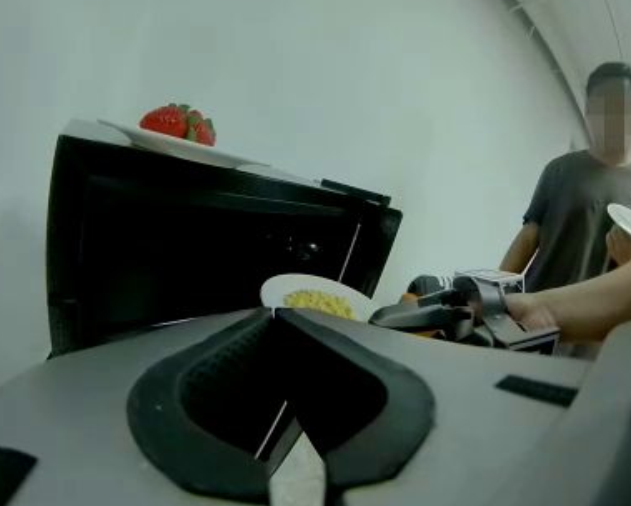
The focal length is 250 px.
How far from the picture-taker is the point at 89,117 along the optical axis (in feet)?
1.580

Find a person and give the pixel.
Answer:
(583,210)

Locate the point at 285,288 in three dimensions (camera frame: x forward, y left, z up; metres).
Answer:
(0.301, 0.034, -0.043)

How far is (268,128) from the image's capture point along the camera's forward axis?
82.3cm

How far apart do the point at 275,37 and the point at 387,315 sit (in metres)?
0.929

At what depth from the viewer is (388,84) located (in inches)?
37.78

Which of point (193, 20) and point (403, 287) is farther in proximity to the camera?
point (403, 287)

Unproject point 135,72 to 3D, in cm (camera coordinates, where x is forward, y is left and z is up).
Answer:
(52.1, 56.0, 54.4)

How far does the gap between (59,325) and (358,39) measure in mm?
1214

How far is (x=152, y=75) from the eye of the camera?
0.552 m

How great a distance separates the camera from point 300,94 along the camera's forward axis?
2.663 ft

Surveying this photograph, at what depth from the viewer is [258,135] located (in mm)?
818

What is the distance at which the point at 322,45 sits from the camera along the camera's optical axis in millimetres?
755

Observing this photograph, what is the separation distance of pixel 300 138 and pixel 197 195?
2.723 feet

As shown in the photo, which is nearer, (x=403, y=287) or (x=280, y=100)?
(x=280, y=100)

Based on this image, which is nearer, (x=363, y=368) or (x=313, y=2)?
(x=363, y=368)

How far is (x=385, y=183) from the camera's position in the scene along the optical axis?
1197 millimetres

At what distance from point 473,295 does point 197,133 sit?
32.0 centimetres
